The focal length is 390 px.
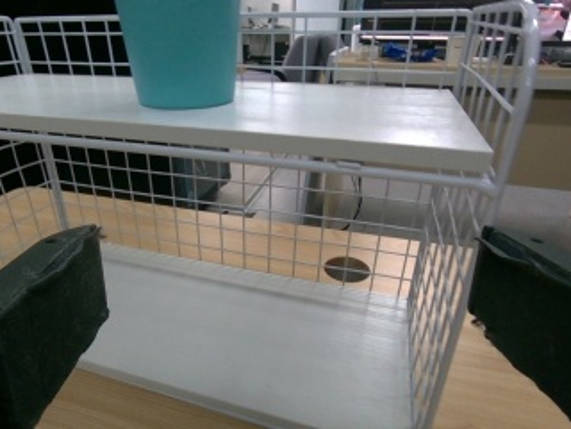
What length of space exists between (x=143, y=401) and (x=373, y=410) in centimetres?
16.3

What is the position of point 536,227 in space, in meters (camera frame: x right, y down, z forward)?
(1.209, 0.065, 1.970)

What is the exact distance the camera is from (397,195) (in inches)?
85.48

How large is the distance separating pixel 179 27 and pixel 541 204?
2.459 meters

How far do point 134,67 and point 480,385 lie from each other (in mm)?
327

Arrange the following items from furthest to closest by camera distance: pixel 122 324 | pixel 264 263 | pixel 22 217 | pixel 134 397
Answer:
pixel 22 217 > pixel 264 263 > pixel 122 324 > pixel 134 397

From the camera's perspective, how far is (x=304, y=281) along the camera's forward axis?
15.04 inches

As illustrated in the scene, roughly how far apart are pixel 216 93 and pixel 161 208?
373 mm

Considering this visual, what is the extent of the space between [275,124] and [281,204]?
153.6 cm

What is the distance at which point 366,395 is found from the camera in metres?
0.272

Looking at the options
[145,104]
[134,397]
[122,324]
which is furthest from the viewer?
[122,324]

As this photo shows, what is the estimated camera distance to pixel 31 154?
97.0 centimetres

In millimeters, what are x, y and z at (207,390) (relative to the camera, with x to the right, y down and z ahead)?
(-55, 124, 268)

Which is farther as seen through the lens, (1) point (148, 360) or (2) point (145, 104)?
(1) point (148, 360)

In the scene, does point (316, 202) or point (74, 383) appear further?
point (316, 202)

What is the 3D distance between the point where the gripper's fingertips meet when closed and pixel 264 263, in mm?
326

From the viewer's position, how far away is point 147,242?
46.9cm

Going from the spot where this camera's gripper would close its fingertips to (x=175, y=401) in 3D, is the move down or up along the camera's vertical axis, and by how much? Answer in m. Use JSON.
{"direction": "down", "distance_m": 0.130}

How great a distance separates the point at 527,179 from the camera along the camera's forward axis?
154.5cm

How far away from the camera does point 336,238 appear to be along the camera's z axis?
0.489 meters

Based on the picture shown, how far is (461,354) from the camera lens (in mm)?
329

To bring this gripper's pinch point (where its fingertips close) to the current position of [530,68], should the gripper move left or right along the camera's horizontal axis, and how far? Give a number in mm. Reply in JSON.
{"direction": "right", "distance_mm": 86}

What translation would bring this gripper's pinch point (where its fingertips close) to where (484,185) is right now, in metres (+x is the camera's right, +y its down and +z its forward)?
(0.075, -0.018, 0.040)

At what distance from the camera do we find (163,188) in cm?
113.2

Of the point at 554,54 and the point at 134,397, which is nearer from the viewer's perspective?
the point at 134,397

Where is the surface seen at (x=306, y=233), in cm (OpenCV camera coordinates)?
(2.5, 2.4, 49.7)
